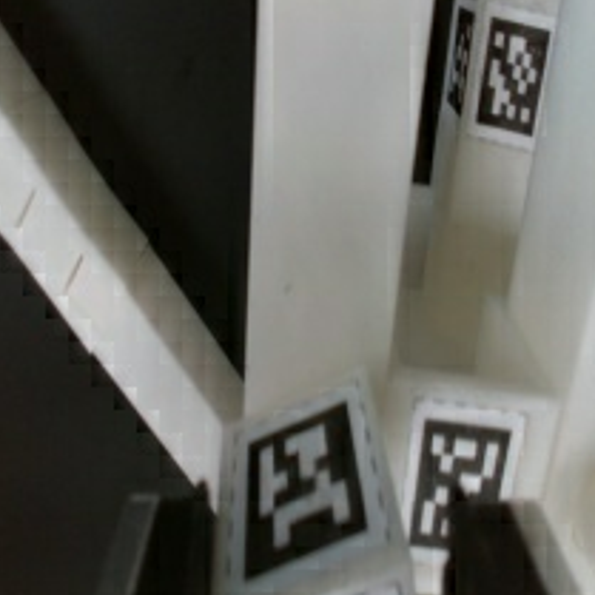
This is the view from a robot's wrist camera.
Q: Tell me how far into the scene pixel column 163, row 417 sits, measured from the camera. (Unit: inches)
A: 7.1 inches
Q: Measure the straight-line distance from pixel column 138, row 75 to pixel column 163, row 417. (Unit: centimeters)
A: 7.7 centimeters
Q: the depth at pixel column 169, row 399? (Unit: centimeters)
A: 17.9 centimeters
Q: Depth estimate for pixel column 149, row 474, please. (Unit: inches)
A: 8.8 inches
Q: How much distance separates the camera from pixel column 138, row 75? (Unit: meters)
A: 0.180 meters
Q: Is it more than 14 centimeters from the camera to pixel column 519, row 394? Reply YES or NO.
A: NO
